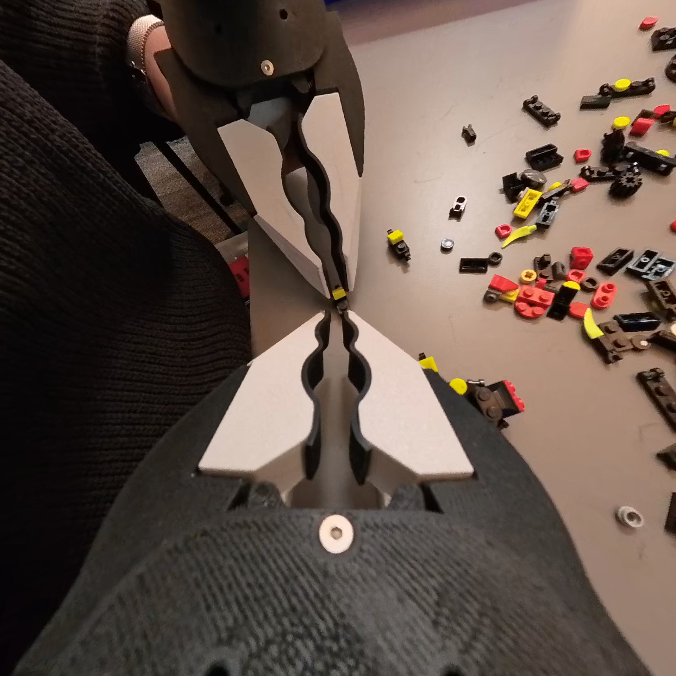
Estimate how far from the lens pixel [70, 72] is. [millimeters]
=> 197 millimetres.
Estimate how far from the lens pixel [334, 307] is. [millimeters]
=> 193 millimetres.
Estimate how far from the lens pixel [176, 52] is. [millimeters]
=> 120 millimetres.
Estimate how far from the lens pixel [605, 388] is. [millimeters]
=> 141 millimetres.
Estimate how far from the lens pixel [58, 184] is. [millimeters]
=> 138 millimetres.
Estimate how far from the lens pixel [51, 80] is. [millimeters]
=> 197 millimetres.
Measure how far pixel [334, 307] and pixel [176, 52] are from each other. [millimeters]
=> 141 millimetres.
